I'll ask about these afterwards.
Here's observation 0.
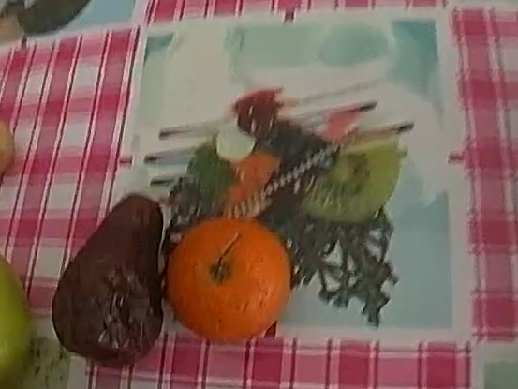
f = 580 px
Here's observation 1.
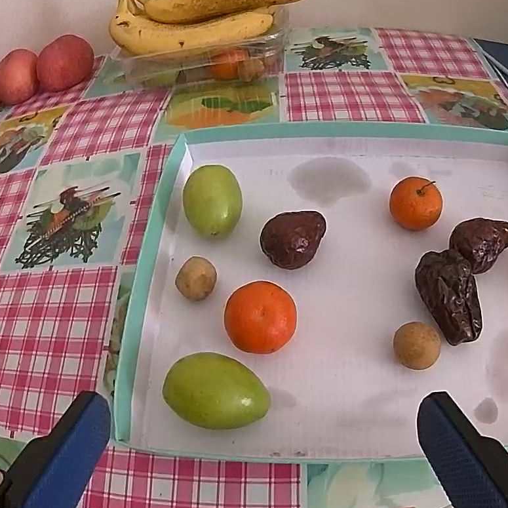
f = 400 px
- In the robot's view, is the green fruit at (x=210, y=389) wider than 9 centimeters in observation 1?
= No.
